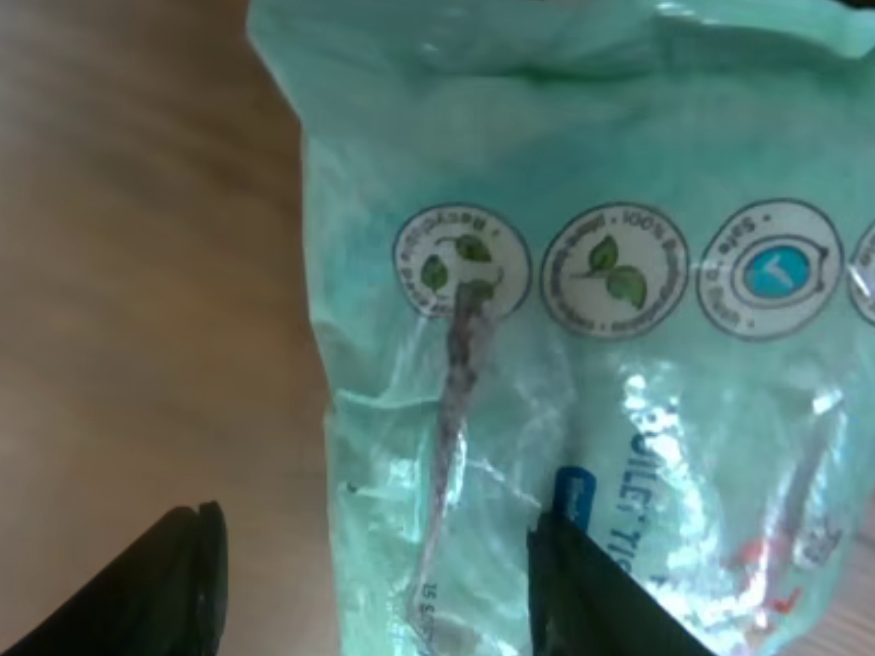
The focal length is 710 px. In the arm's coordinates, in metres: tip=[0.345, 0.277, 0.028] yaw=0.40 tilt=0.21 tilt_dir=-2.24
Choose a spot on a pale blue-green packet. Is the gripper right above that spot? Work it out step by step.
Pale blue-green packet: pixel (702, 161)
Where the gripper would land: (399, 386)
Offset right in the picture: about 0.034 m
Offset up in the picture: about 0.052 m
Picture right, in the arm's axes = (cos(yaw), sin(yaw)) = (cos(0.40), sin(0.40)) = (0.921, 0.389)
Picture up, in the arm's axes = (-sin(yaw), cos(yaw)) = (-0.389, 0.921)
Move = offset right * picture right + offset up * picture up = 0.034 * (0.921, 0.389) + 0.052 * (-0.389, 0.921) = (0.011, 0.061) m
Target = tip + move = (0.345, 0.277) + (0.011, 0.061) = (0.356, 0.338) m
Distance to move = sqrt(0.011^2 + 0.061^2) = 0.062 m
Lined up (within 0.02 m)? 0.062 >= 0.02, so no
